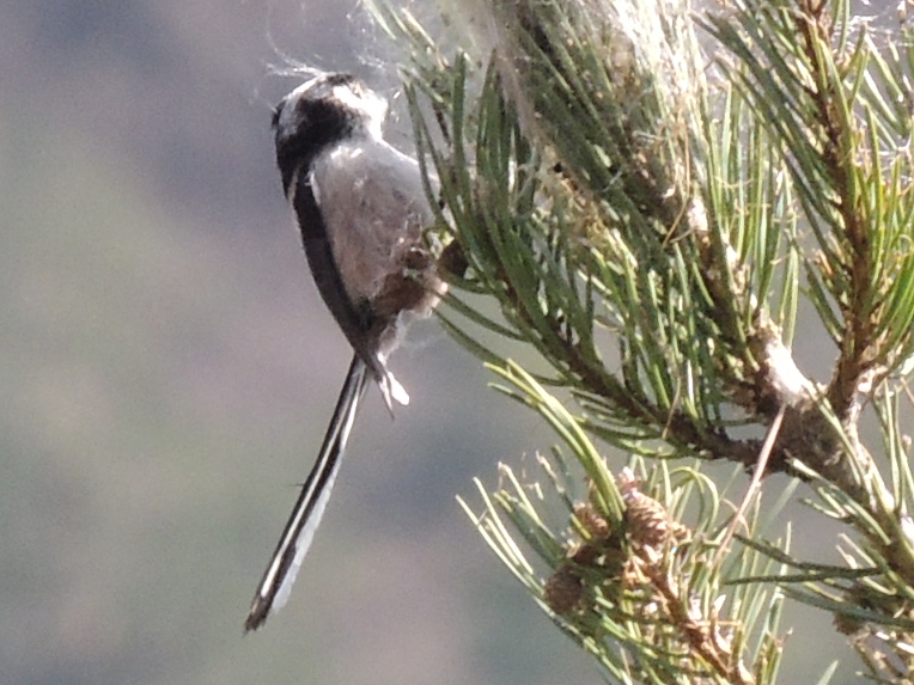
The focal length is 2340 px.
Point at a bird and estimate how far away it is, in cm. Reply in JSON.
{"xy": [347, 269], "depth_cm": 56.6}
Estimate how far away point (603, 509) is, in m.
0.387
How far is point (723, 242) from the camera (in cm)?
37.7
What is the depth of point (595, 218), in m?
0.395
